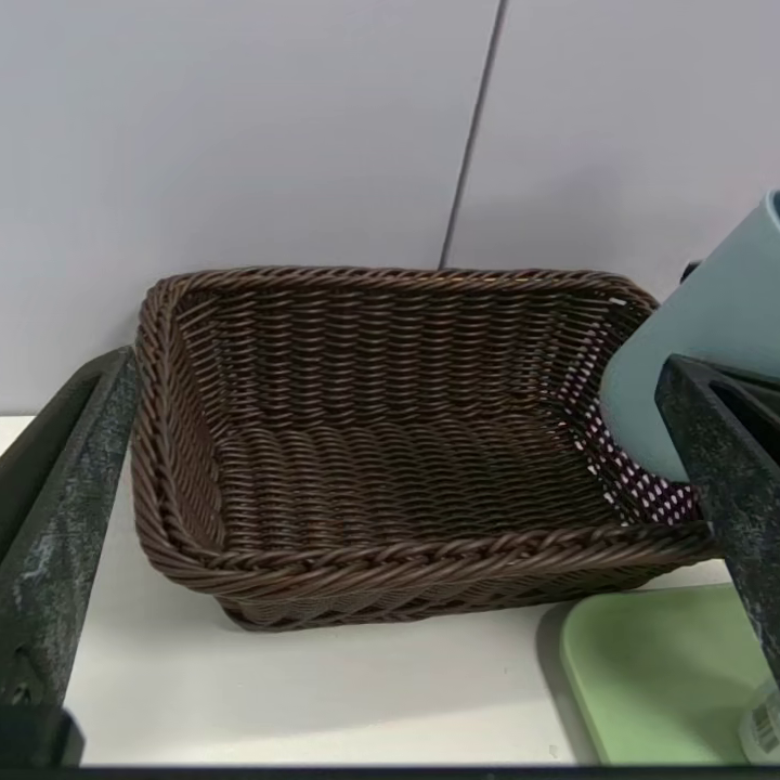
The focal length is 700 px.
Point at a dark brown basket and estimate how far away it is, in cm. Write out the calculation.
Pixel: (384, 475)
Opposite edges: (404, 270), (430, 615)
Apparent size = √((430 - 404)² + (615 - 270)²) = 346 px
Physical size ≈ 18.6 cm
Depth = focal length · physical size / apparent size = 700 · 18.6 / 346 = 37.6 cm
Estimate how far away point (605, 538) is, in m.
0.28
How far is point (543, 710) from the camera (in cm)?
32.4
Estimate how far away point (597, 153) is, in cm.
37.5
